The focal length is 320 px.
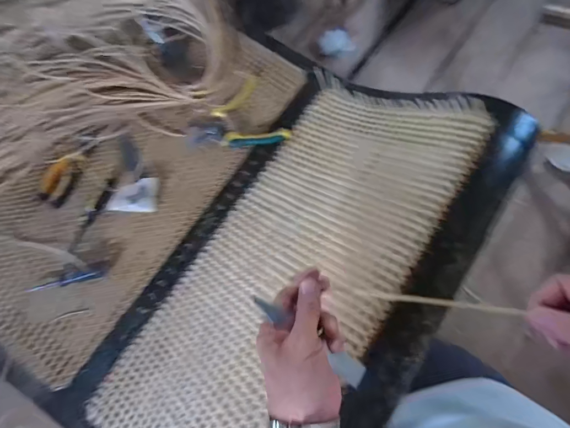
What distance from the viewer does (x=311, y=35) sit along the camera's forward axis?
1456mm

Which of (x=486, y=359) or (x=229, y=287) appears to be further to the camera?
(x=486, y=359)

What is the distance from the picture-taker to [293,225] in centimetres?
49.8

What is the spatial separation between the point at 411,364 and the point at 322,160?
0.329 meters

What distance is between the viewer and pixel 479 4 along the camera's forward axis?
158.8cm

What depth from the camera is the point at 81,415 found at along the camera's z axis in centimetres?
48.4

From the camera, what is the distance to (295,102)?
0.612 metres

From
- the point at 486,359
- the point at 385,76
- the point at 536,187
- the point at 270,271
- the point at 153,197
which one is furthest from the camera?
the point at 385,76

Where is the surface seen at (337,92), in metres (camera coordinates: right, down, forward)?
(0.100, -0.229, 0.606)

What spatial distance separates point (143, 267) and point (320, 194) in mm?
317

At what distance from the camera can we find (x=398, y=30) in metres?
1.535

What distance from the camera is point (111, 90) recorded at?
57.8 centimetres

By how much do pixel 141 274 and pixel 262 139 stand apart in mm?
314

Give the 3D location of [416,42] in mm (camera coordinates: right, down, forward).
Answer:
(624, -812, 1516)

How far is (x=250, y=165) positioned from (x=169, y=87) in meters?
0.207

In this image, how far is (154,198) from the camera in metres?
0.547

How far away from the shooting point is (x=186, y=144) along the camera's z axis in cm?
57.4

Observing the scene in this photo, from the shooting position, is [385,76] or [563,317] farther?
[385,76]

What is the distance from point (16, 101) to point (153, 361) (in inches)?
20.03

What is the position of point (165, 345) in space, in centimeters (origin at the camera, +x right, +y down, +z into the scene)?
(-18.3, 20.1, 48.8)

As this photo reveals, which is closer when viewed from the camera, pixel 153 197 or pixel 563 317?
pixel 563 317

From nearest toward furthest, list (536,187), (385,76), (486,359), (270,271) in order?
(270,271) < (486,359) < (536,187) < (385,76)

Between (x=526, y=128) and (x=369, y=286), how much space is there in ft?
1.078
